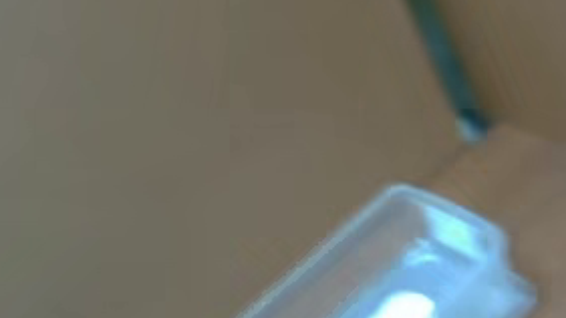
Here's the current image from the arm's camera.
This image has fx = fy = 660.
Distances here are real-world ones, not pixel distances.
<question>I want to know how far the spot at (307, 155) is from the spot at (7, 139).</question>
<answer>The distance separating the spot at (307, 155) and the spot at (7, 139) is roughly 381mm.</answer>
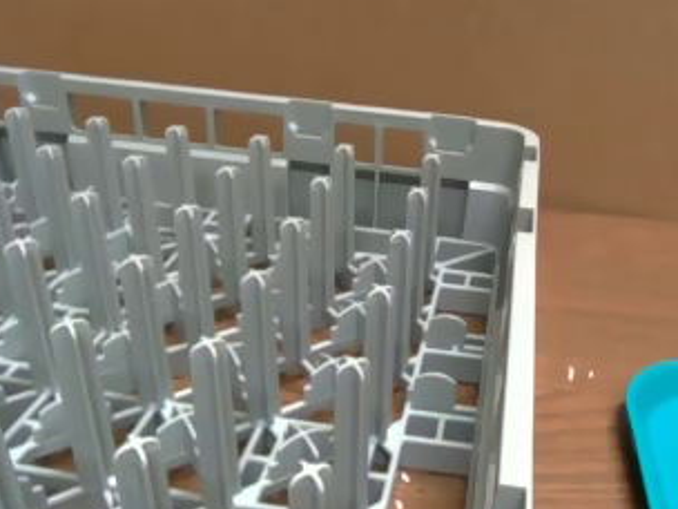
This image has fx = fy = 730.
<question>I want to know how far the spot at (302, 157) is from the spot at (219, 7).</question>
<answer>The distance separating the spot at (302, 157) and the spot at (219, 7) is roughly 212mm.</answer>
